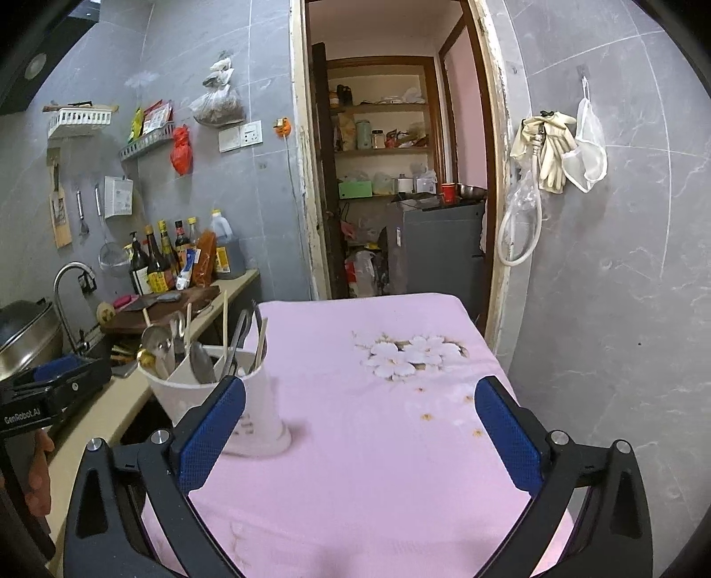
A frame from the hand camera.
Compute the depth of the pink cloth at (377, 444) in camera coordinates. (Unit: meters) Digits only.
0.296
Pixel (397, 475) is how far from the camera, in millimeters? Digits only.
253
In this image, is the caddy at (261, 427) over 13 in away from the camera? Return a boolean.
false
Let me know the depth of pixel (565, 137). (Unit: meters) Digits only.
0.475
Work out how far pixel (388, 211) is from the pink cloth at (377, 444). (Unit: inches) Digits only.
58.3
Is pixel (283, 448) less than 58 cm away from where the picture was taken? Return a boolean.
true
